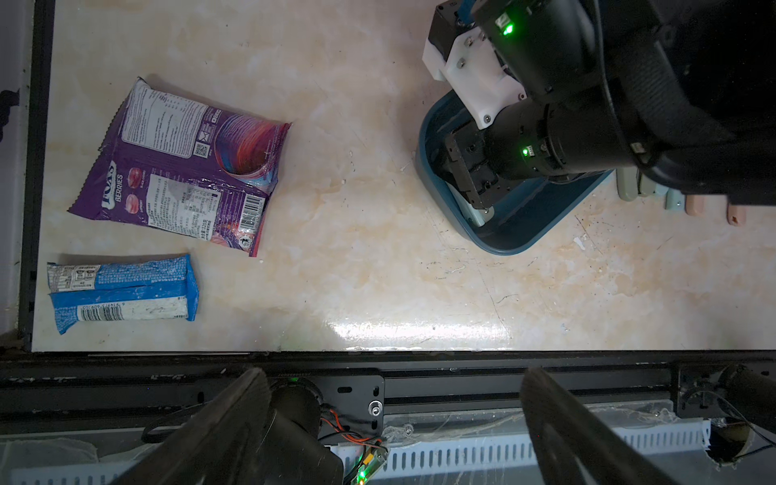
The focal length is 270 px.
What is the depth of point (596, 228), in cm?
35.7
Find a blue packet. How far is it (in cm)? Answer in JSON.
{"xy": [122, 289], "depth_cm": 25.5}
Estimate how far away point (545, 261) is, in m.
0.345
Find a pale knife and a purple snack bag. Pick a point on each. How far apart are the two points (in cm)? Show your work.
Pale knife: at (478, 218), depth: about 30.1 cm
Purple snack bag: at (184, 168), depth: about 25.3 cm
Gap in the image plane: about 29.3 cm
Depth gap = 30.1 - 25.3 = 4.8 cm
Distance = sqrt(gap in the image plane^2 + depth gap^2) = sqrt(29.3^2 + 4.8^2) = 29.7 cm
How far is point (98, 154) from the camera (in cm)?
27.0
